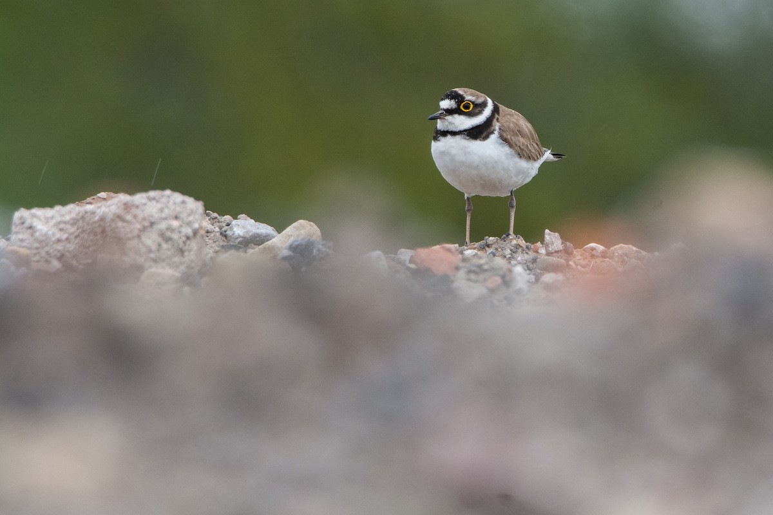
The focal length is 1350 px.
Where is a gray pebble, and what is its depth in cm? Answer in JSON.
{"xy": [248, 232], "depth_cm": 104.5}
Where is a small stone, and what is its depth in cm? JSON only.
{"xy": [288, 237], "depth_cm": 97.7}
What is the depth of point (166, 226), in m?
0.83
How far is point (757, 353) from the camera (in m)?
0.60
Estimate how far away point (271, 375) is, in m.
0.60
